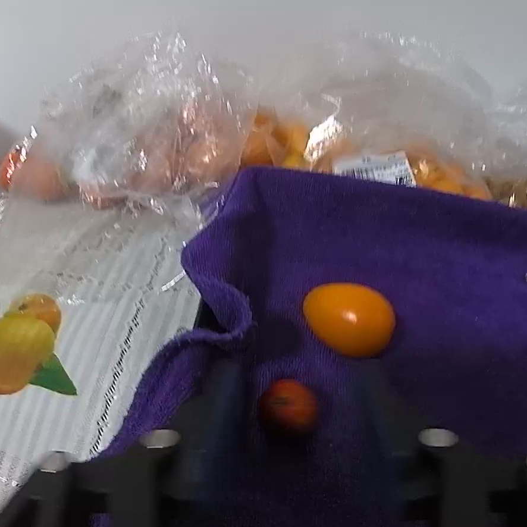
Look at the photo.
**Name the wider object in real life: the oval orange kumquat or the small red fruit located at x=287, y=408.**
The oval orange kumquat

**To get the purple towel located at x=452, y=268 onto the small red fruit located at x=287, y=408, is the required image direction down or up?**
Down

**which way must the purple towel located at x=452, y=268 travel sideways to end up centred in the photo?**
Left

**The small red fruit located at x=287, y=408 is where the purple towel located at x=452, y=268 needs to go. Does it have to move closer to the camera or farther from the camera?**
Closer

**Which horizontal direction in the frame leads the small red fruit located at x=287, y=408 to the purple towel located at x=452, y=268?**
Right

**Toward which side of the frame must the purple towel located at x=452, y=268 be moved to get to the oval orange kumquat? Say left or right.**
Left

